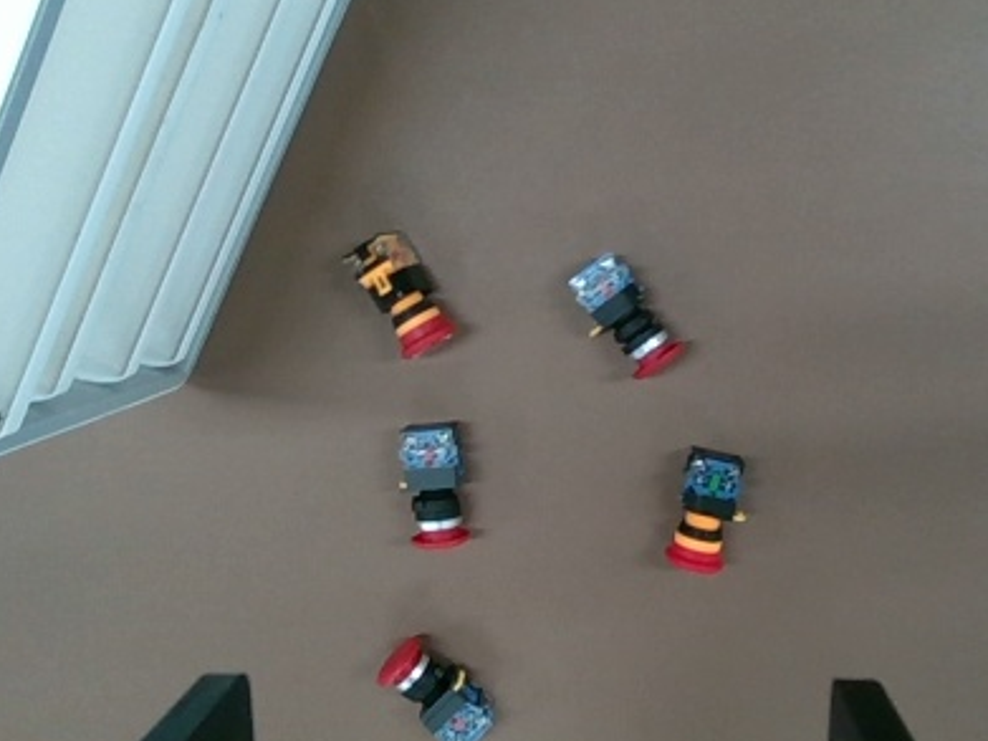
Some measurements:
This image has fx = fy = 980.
Operator: how far ahead along the gripper direction is the white stepped rack at x=64, y=13
Use millimeters.
Robot: To be level with the white stepped rack at x=64, y=13, the gripper must still advance 197 mm.
Operator: Checking alignment with the white stepped rack at x=64, y=13: does the arm go left or right?
Robot: To bring the tool in line with the white stepped rack at x=64, y=13, nudge it left.
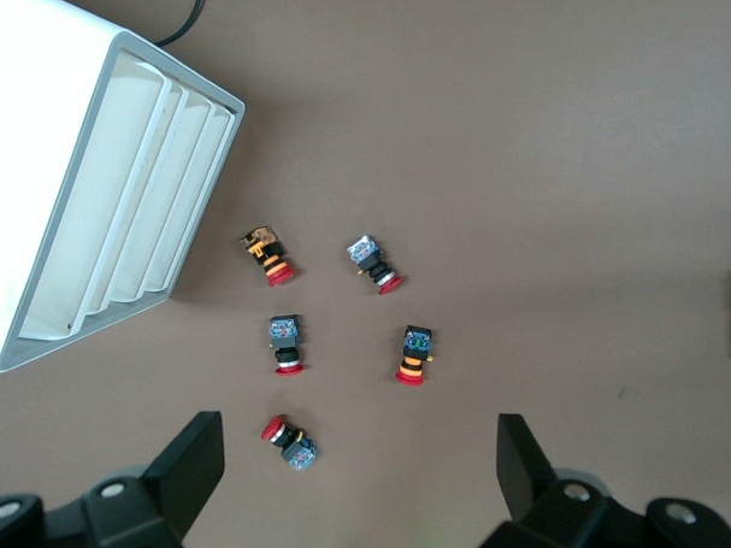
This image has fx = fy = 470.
Operator: how far ahead along the gripper direction is the white stepped rack at x=116, y=141
Use millimeters.
Robot: To be level with the white stepped rack at x=116, y=141, the gripper must still advance 226 mm.
Operator: Checking alignment with the white stepped rack at x=116, y=141: does the arm go left or right?
Robot: To bring the tool in line with the white stepped rack at x=116, y=141, nudge it left.
